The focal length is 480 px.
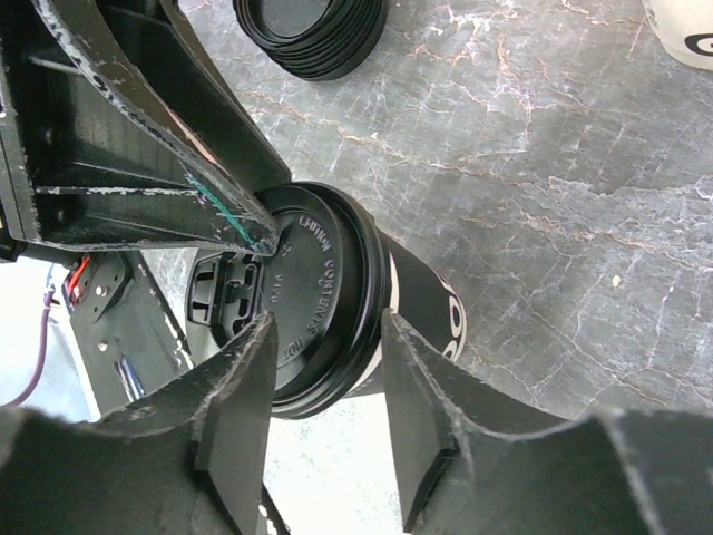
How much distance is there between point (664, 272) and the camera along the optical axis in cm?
20.9

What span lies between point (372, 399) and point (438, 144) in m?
0.15

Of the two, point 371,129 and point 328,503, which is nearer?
point 328,503

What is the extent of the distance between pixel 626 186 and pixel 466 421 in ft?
0.65

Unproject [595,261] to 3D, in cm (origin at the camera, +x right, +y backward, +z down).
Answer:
(10.9, -22.5, -0.3)

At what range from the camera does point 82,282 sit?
1.569ft

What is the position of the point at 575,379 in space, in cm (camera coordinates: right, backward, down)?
(9.7, -21.9, 5.0)

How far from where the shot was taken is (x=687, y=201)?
0.689 ft

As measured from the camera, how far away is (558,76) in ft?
0.83

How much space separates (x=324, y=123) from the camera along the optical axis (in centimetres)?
34.3

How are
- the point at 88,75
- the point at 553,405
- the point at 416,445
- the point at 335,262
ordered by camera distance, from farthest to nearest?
the point at 553,405 → the point at 335,262 → the point at 88,75 → the point at 416,445

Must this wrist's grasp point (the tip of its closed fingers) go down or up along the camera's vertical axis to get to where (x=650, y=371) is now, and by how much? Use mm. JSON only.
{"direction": "down", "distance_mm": 26}

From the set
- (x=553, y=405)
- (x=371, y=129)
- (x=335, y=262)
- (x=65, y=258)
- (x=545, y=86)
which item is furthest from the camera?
(x=65, y=258)

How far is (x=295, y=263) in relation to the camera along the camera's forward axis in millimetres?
171

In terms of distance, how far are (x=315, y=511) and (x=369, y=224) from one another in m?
0.19

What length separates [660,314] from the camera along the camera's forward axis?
20.6 centimetres

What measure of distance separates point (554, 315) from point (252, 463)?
0.17 m

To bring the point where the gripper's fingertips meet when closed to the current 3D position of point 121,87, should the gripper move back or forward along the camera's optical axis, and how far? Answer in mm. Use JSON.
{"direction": "back", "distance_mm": 22}

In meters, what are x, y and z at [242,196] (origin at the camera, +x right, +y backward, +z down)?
(-0.039, -0.162, -0.024)

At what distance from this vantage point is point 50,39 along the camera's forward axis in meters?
0.12

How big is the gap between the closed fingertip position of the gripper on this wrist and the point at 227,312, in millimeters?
53

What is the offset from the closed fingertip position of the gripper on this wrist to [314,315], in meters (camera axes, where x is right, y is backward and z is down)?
(-0.005, -0.009, -0.001)

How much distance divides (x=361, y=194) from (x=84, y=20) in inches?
8.14

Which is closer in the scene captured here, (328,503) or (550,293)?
(550,293)

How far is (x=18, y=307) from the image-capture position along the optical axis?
1.879 ft
